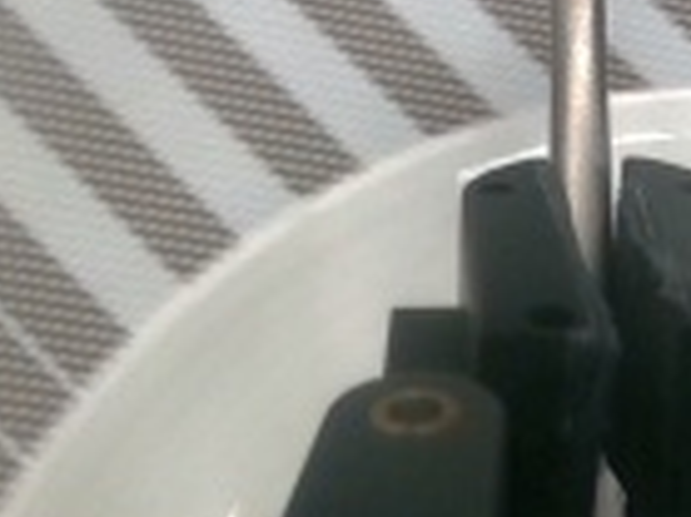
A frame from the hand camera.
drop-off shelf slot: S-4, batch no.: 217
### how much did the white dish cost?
Can't tell from the photo.

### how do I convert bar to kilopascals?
Multiply the bar value by 100 to get kilopascals.

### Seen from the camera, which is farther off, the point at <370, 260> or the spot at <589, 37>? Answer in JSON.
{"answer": "point at <370, 260>"}

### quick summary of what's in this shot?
Black gripper fingers with a slim metal rod between them, over a round white dish on a brown and white striped woven surface.

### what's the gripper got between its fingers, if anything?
There's a thin silver metal rod or handle between the black fingers.

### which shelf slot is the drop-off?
S-4

